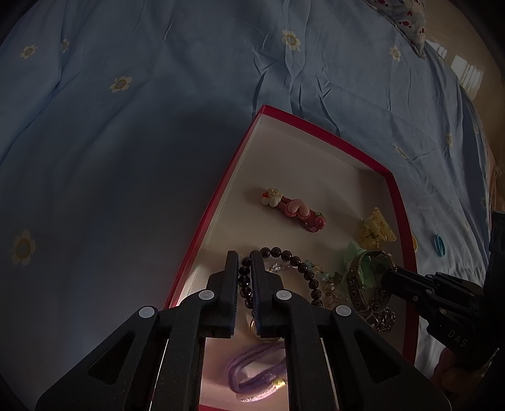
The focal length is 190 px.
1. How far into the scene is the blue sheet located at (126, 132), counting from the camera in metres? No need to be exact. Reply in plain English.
0.20 m.
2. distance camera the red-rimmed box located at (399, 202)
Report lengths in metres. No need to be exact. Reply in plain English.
0.19 m, roughly.
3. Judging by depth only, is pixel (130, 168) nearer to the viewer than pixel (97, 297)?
no
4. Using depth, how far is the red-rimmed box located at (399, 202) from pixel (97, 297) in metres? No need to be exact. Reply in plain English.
About 0.33 m, straight-line.
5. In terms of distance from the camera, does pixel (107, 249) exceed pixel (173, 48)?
no
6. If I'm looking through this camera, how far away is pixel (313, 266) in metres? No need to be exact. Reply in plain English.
Roughly 0.14 m from the viewpoint.
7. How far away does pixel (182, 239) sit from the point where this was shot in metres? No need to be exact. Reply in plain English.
0.14 m, roughly.
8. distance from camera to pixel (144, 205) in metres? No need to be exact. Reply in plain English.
Close to 0.15 m.
